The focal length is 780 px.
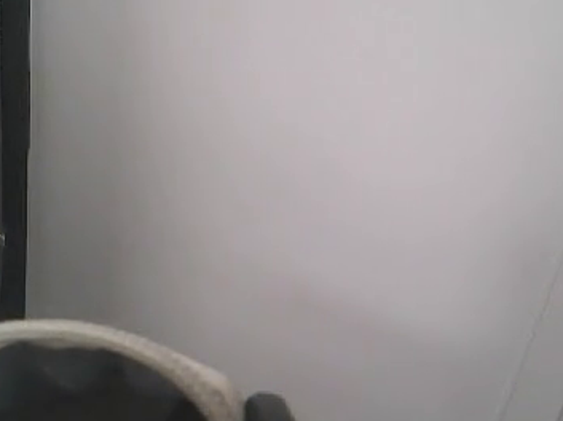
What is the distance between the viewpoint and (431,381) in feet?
2.154

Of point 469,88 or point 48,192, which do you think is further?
point 48,192

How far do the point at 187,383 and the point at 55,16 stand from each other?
704 millimetres

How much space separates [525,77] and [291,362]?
12.83 inches

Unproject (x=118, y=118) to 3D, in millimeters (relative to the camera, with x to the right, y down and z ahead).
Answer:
(-156, -88, 748)

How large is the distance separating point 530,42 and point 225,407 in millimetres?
502

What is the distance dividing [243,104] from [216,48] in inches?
2.07

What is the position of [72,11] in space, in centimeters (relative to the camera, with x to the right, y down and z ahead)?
(-19.6, -18.6, 73.9)

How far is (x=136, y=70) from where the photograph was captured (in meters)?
0.722

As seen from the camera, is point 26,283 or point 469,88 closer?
point 469,88

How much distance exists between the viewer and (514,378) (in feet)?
2.041

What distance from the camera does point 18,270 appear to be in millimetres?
875

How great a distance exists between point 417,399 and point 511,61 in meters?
0.286

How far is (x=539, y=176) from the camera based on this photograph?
0.571 m

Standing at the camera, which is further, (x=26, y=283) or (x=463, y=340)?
(x=26, y=283)

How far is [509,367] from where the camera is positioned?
2.028ft

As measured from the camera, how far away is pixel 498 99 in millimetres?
574

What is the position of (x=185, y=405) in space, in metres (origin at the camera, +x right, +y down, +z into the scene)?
(-0.013, 0.026, 0.104)

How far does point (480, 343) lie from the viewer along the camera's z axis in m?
0.625

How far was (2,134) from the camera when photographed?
31.47 inches

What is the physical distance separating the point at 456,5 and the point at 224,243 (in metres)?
0.292
